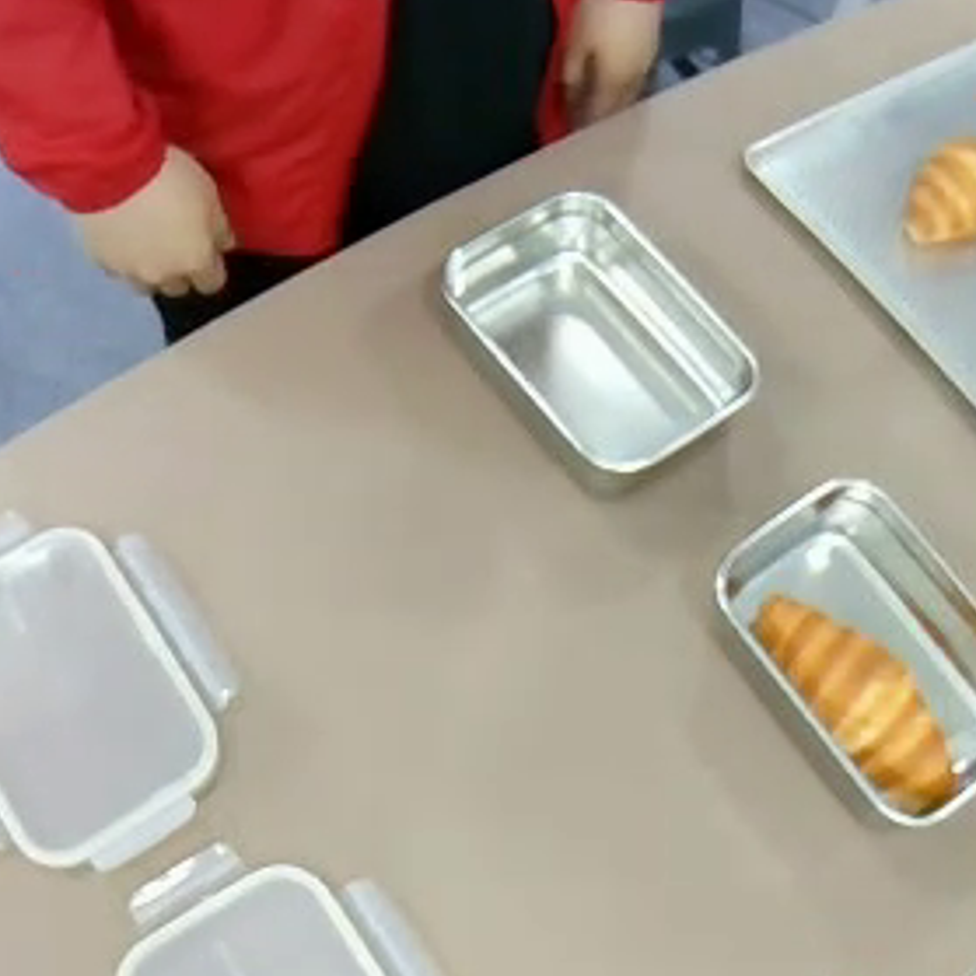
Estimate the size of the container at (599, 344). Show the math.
True span ≈ 18.2 cm
Edges: (502, 225), (689, 447)
Span in the image = sqrt((689 - 502)^2 + (447 - 225)^2) = 290 px
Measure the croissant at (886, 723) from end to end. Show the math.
True span ≈ 14.6 cm
Edges: (787, 600), (947, 799)
Span in the image = sqrt((947 - 787)^2 + (799 - 600)^2) = 255 px
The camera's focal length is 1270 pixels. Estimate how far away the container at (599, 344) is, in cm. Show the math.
Depth = focal length * true span / span in the image = 1270 * 18.2 / 290 = 79.7 cm
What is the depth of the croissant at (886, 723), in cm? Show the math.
Depth = focal length * true span / span in the image = 1270 * 14.6 / 255 = 72.7 cm
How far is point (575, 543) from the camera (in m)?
0.742
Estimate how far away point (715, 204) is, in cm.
82.5
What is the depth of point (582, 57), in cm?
85.3
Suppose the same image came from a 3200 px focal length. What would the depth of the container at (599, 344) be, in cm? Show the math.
Depth = focal length * true span / span in the image = 3200 * 18.2 / 290 = 200.8 cm
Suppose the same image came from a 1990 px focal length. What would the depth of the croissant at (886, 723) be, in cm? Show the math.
Depth = focal length * true span / span in the image = 1990 * 14.6 / 255 = 113.9 cm
